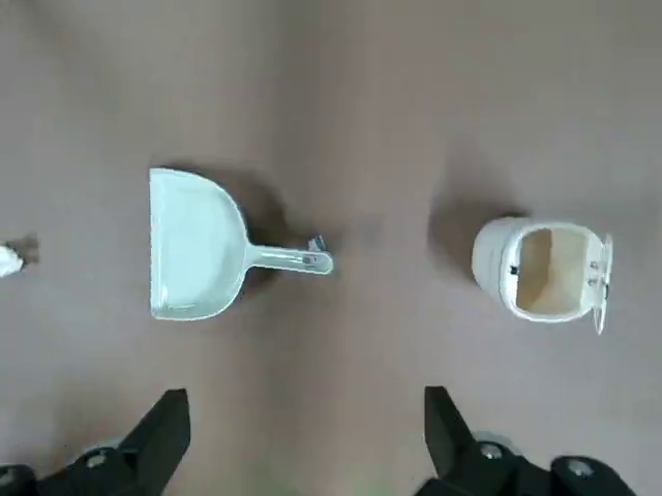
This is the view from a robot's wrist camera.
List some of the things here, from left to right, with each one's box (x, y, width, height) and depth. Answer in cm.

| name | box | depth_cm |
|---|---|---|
| crumpled white paper | [0, 246, 24, 31] | 60.4 |
| white dustpan | [150, 168, 183, 152] | 63.0 |
| small white trash bin | [472, 217, 140, 117] | 60.6 |

